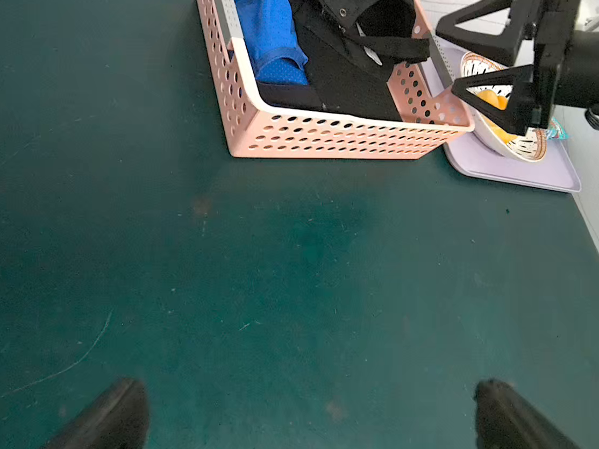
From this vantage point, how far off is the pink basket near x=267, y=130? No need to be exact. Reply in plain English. Estimated at 296 mm.
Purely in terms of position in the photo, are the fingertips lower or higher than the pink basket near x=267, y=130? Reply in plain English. The fingertips are lower in the photo.
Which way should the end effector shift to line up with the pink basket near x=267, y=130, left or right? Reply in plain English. Looks like left.
